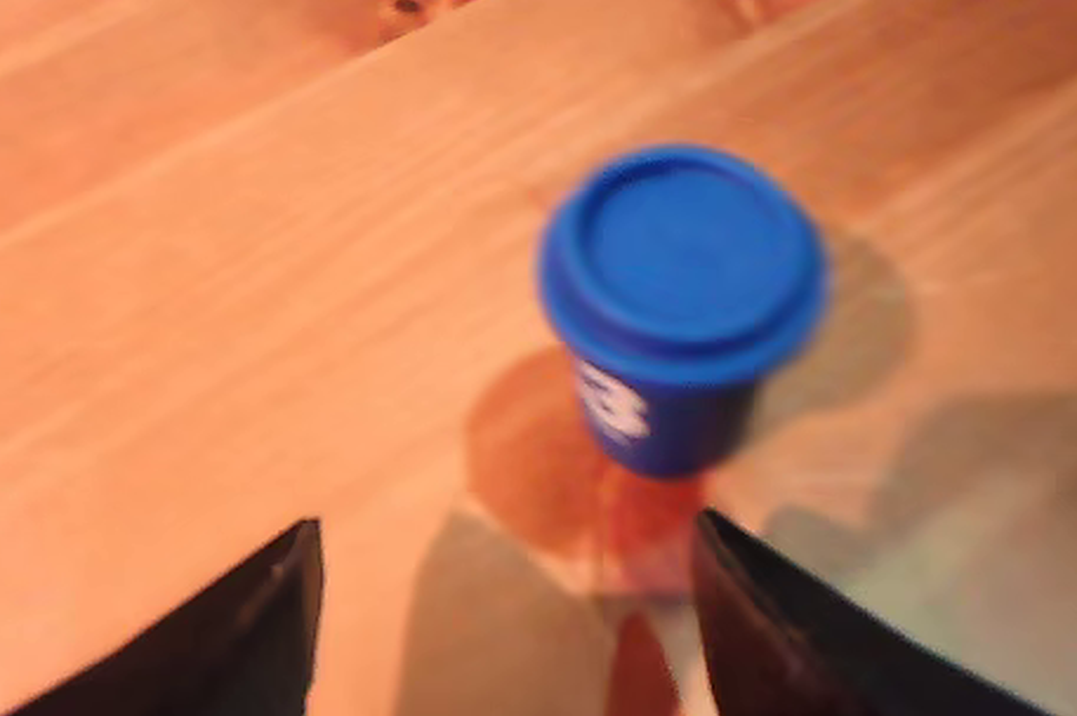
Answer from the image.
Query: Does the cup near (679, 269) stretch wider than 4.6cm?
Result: No
